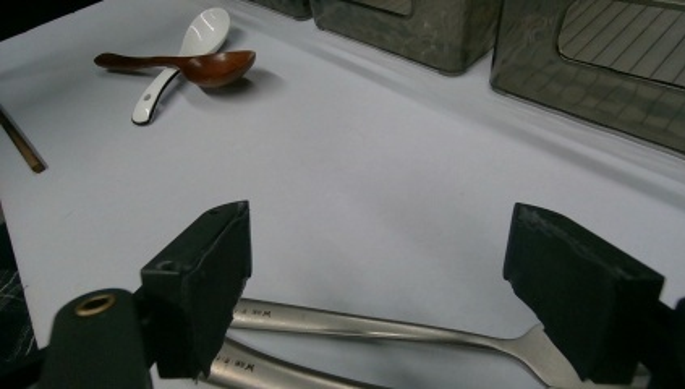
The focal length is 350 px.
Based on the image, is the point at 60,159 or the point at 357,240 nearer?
the point at 357,240

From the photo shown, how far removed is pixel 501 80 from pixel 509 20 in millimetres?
34

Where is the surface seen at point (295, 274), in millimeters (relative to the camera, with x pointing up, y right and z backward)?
(-36, -21, -157)

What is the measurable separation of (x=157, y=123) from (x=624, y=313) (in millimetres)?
275

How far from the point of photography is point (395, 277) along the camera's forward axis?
14.7cm

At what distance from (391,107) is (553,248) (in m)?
0.158

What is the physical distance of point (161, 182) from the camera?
8.39 inches

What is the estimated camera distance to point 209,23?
0.308 m

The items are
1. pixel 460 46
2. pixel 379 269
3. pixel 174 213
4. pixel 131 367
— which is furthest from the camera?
pixel 460 46

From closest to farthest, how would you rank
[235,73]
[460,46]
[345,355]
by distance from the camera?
[345,355], [460,46], [235,73]

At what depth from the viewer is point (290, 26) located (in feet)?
1.034

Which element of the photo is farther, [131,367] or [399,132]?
[399,132]

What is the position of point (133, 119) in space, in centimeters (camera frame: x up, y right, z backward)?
(5.5, -15.2, -25.4)

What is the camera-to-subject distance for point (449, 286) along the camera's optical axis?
0.464 ft

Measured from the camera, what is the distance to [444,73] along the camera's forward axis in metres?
0.230

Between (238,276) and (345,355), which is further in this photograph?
(345,355)

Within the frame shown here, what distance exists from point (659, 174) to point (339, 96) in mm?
174

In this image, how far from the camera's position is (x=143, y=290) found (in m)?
0.064

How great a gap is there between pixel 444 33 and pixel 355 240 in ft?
0.460

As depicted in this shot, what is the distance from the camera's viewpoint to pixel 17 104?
314mm

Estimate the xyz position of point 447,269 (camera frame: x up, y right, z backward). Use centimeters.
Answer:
(-3.1, 4.4, -14.6)

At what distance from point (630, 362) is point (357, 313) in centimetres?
9.2

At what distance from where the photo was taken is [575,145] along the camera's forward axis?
175mm
